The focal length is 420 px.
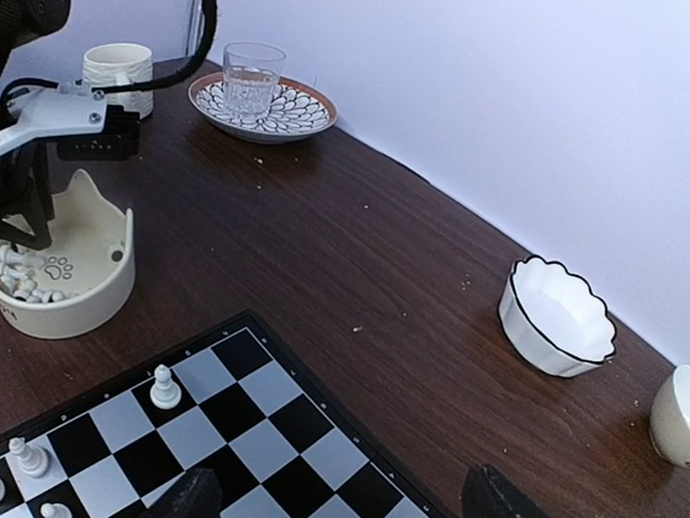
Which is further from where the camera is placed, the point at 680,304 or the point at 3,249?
the point at 680,304

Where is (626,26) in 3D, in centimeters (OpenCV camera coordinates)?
(32.7, -27.0, 35.8)

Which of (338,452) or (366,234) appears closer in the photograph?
(338,452)

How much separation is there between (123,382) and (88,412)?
0.103ft

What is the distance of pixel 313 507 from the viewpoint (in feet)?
0.700

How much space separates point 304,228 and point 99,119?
0.243 metres

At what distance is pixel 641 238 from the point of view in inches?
17.54

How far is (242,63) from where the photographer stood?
1.588 ft

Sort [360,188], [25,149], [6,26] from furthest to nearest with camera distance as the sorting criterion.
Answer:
1. [360,188]
2. [25,149]
3. [6,26]

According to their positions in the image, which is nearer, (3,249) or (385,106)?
(3,249)

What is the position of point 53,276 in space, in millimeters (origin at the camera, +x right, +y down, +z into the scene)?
(-229, 13, 274)

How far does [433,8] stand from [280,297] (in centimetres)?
42.7

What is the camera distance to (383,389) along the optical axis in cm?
30.8

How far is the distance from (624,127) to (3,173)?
0.590 m

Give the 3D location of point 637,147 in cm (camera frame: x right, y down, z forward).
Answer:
(35.4, -13.6, 41.0)

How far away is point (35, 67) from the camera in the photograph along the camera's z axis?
19.27 inches

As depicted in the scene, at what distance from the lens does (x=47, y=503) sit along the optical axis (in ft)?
0.510

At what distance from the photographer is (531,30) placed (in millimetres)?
426

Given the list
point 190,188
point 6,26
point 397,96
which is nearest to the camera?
point 6,26

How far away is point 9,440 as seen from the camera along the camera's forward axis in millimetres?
175

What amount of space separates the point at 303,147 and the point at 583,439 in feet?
1.548

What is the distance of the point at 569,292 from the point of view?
0.426 metres

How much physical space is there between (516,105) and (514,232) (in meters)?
0.174
